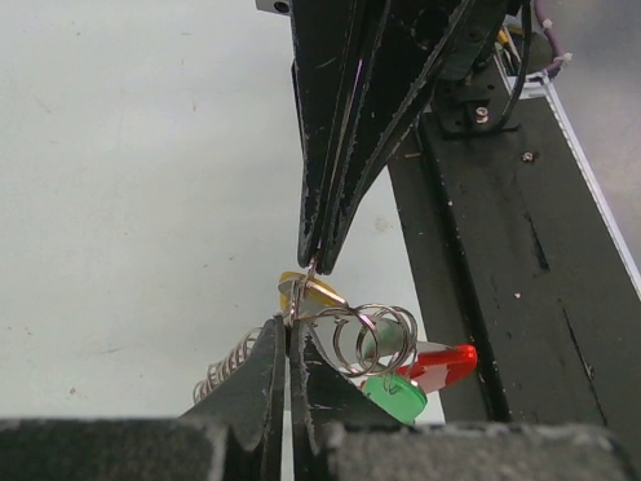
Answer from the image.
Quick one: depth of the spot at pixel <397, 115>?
I'd estimate 15.0 cm.
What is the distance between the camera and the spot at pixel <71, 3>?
Close to 53.4 cm.
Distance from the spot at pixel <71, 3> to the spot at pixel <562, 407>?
Just about 59.3 cm.
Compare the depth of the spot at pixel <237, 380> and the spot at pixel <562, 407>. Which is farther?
The spot at pixel <562, 407> sits farther back.
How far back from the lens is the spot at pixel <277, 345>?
11.5 cm from the camera.
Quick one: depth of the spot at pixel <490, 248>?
That's 39.4 cm.
